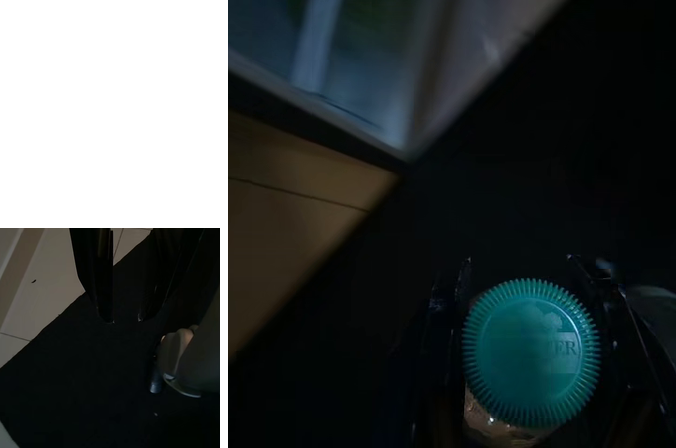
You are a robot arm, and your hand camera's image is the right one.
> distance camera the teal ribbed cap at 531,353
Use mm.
Roughly 74 mm
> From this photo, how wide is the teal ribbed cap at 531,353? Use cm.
Roughly 2.7 cm
